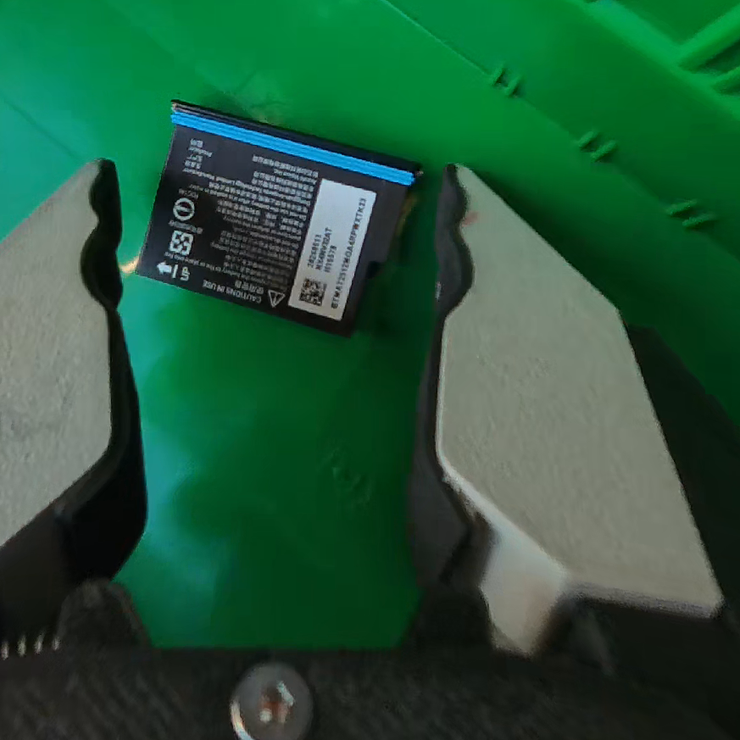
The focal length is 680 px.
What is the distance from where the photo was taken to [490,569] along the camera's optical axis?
0.246 feet

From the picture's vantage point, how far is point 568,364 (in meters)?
0.090

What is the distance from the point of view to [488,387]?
0.281 ft

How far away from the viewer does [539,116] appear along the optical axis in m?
0.147

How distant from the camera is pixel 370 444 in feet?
0.533

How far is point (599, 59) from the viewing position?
11.0 centimetres

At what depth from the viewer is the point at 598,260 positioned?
0.503ft

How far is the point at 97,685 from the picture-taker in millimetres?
54

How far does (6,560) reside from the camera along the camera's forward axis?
64 millimetres

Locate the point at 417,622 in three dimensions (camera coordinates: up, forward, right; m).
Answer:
(-0.021, 0.065, 0.003)
